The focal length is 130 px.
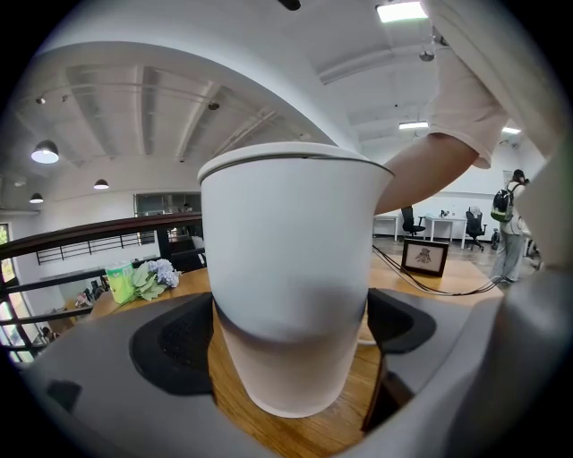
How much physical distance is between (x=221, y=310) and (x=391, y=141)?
5391 millimetres

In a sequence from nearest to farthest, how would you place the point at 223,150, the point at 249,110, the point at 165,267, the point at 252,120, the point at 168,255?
the point at 165,267 → the point at 168,255 → the point at 249,110 → the point at 252,120 → the point at 223,150

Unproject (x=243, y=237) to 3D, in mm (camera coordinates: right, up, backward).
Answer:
(-26, -5, -74)

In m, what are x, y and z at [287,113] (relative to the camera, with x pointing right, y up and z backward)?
(-0.013, 1.374, -1.323)

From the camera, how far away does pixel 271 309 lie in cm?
7.5

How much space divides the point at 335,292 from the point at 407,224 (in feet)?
15.489

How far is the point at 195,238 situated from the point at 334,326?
19.710ft

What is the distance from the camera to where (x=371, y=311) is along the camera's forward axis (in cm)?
11.1

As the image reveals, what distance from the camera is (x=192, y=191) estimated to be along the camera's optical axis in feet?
16.293

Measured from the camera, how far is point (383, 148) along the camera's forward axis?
135.99 inches

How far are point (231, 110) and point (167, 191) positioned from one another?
3885 mm

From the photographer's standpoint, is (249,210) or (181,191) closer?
(249,210)

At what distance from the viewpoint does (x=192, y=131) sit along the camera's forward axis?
293.8cm

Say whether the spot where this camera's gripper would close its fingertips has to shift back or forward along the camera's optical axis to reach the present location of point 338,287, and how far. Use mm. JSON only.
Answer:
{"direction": "back", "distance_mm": 30}

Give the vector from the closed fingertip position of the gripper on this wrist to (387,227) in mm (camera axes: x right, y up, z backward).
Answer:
(3222, 75, -3773)

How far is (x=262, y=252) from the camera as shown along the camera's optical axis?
72mm

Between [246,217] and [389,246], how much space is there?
412.0cm

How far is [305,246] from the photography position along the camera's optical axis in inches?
2.82

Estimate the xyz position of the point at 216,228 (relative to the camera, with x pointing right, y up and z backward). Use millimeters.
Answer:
(-49, 0, -85)

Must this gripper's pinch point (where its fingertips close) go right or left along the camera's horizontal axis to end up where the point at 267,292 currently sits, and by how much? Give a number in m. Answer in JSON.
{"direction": "left", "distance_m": 0.021}

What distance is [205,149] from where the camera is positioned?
4286mm

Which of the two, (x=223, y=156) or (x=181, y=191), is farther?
(x=181, y=191)

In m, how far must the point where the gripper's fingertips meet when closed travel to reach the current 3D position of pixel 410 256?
0.508

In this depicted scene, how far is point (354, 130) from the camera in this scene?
3.232 meters

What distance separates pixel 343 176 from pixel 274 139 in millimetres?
5014

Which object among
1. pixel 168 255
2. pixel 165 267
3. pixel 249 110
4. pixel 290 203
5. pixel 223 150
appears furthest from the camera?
pixel 223 150

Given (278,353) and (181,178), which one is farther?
(181,178)
